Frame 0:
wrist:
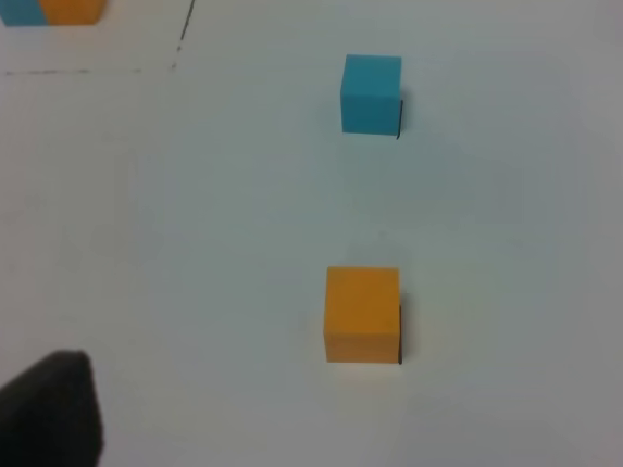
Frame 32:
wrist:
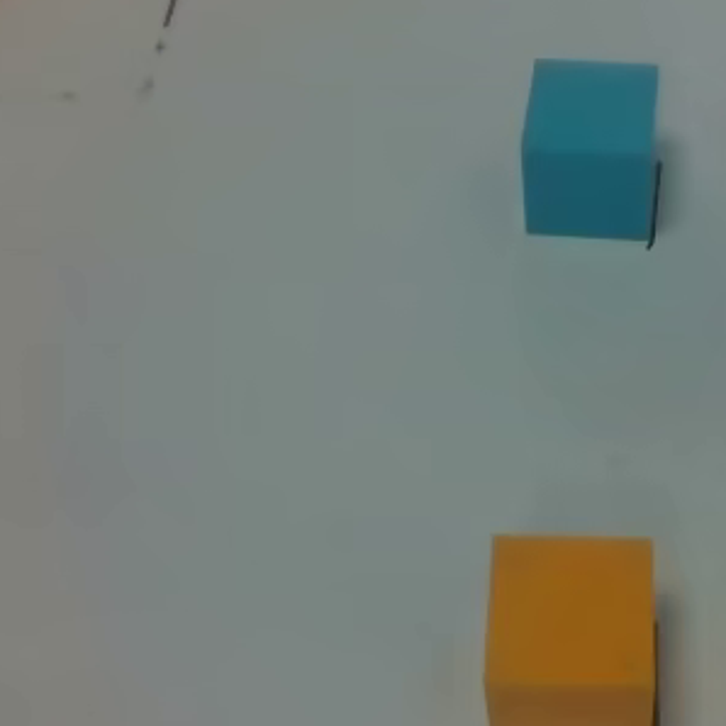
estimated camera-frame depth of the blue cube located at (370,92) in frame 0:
46.4 cm
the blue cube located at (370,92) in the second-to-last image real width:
4.2 cm
